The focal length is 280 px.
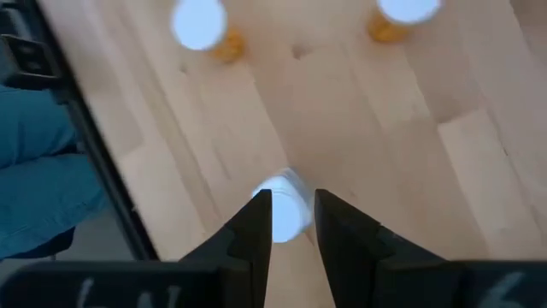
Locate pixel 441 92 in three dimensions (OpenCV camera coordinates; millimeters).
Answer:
(156, -58, 255)

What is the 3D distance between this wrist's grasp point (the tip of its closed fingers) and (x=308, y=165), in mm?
176

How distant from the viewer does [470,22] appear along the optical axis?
24.5 cm

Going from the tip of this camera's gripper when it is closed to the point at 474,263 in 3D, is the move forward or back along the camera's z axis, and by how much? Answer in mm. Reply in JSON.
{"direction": "back", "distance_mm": 72}

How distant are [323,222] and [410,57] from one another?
0.221 meters

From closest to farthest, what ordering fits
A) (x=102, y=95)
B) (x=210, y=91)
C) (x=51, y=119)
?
(x=210, y=91), (x=102, y=95), (x=51, y=119)

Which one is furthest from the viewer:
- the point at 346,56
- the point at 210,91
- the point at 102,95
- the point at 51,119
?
the point at 51,119

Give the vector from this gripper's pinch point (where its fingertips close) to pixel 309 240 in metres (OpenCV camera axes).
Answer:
(0.029, 0.070, 0.182)

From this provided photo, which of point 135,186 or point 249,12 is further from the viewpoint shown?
point 135,186

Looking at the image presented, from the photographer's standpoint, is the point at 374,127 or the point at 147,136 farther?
the point at 147,136

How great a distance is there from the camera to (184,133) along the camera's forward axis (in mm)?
302

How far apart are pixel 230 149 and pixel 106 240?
1.233m

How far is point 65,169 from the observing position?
2.465ft

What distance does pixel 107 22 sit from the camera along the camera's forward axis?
30.3cm

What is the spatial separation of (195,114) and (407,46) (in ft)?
0.715

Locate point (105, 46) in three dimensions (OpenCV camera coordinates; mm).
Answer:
(-185, -121, 307)

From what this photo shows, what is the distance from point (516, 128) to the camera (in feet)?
0.811

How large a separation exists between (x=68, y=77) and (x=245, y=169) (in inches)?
9.14

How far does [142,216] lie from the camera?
32.3 centimetres

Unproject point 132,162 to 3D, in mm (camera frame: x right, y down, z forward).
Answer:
(-158, 7, 317)

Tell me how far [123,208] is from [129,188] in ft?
0.076

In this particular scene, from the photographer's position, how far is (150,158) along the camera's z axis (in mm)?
312

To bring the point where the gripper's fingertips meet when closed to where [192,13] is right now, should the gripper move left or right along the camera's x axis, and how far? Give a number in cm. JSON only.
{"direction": "left", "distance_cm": 7.2}

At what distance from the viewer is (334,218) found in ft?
0.288

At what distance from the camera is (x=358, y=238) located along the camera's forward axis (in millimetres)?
71

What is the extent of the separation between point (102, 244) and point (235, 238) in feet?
4.741

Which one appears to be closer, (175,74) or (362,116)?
(362,116)
